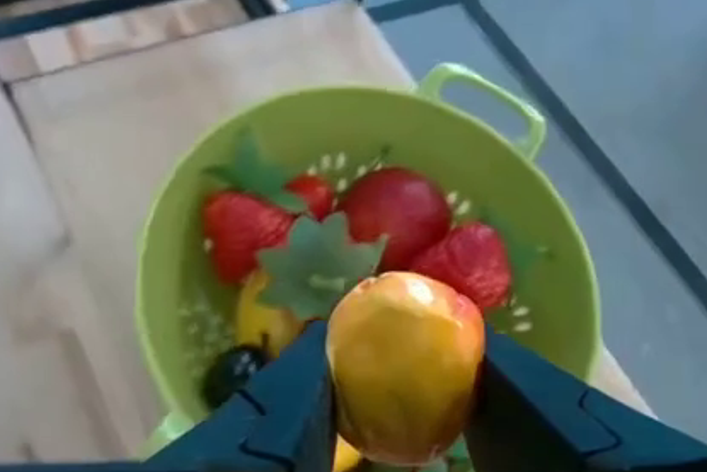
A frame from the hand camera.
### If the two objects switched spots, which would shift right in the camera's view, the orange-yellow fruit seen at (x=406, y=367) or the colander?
the orange-yellow fruit

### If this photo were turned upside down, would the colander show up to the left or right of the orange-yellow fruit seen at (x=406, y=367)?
left

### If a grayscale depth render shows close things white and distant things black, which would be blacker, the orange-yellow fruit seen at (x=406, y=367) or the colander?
the colander

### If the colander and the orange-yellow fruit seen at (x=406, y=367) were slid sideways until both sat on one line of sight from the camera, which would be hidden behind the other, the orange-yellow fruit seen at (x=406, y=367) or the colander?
the colander

